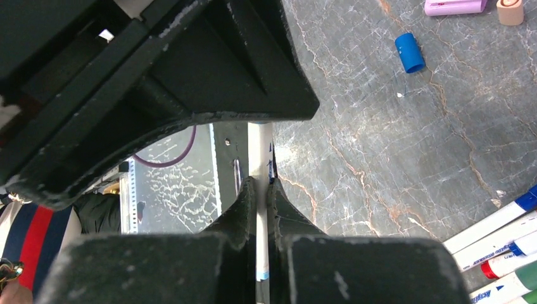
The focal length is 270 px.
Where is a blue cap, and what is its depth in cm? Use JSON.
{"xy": [407, 47], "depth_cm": 22.8}
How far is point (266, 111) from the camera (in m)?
0.119
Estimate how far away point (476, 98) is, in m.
0.205
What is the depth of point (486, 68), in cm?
20.2
